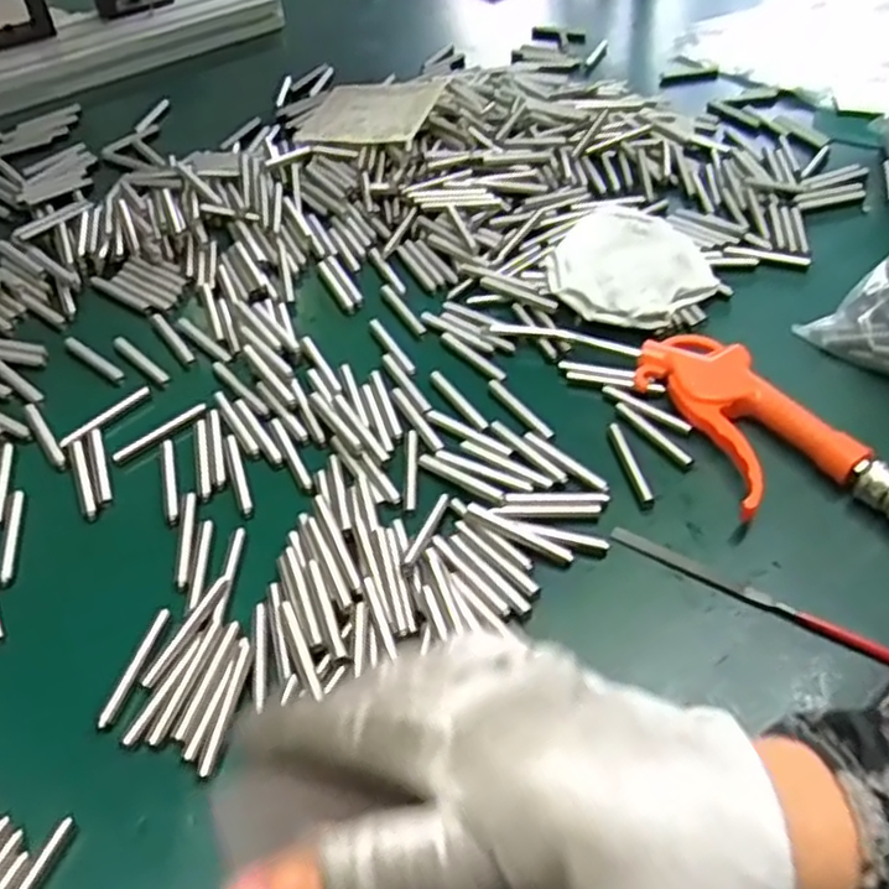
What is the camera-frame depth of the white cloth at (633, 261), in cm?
55.5
